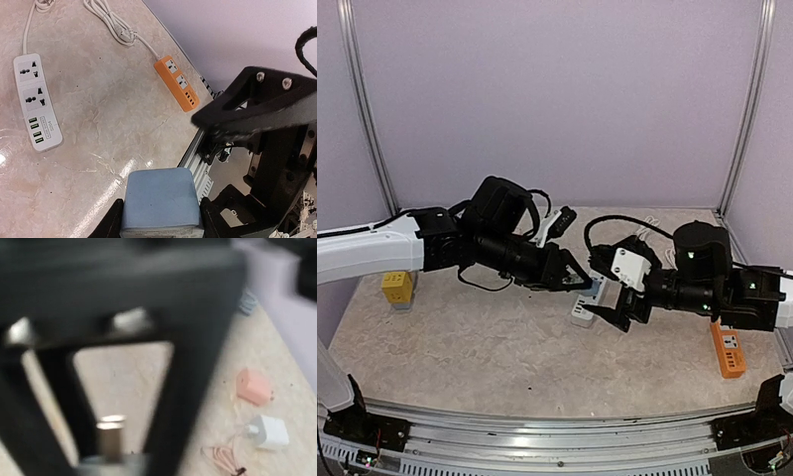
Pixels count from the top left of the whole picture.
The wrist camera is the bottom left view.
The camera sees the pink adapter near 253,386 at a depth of 21 in.
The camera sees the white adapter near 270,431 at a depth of 19 in.
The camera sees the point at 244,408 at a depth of 21 in.
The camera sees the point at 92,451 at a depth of 5 in.
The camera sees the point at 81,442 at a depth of 5 in.
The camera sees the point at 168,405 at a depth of 3 in.
